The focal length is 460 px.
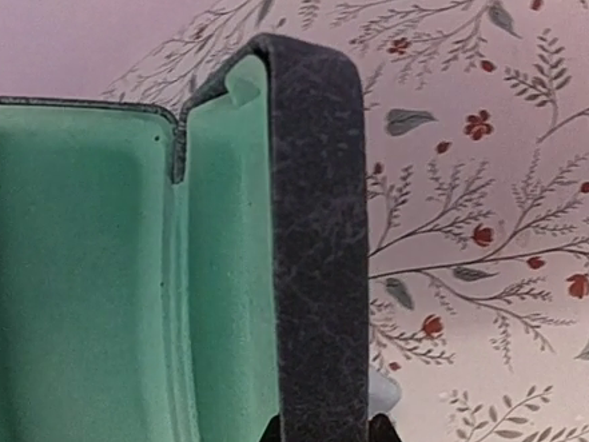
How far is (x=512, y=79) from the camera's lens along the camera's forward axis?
0.22 m

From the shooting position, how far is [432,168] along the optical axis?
241 millimetres

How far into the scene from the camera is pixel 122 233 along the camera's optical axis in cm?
11.9

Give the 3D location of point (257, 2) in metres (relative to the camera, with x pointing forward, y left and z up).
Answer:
(0.383, 0.036, 0.199)

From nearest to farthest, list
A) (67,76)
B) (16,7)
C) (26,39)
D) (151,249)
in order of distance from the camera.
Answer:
1. (151,249)
2. (16,7)
3. (26,39)
4. (67,76)

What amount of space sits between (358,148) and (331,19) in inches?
11.20

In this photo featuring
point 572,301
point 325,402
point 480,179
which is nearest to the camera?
point 325,402

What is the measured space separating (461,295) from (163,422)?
0.505 feet

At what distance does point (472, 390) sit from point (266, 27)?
1.038ft

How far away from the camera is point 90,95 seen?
22.59 inches

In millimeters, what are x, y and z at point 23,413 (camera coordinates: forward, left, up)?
(108, 79, -56)

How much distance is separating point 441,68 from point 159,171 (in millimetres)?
193

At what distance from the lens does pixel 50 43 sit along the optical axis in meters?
0.46

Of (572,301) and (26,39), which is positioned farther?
(26,39)

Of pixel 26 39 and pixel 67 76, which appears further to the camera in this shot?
pixel 67 76

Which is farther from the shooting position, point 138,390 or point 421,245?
point 421,245

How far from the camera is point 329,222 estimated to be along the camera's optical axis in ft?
0.22

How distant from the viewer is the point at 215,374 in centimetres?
12.6

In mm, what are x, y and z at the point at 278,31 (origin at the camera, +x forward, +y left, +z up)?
(351, 14, 155)

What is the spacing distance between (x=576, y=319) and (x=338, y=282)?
0.17m

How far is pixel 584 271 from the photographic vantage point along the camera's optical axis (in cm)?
17.9

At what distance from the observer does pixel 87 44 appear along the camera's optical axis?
47.5cm

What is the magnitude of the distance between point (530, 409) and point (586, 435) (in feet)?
0.10
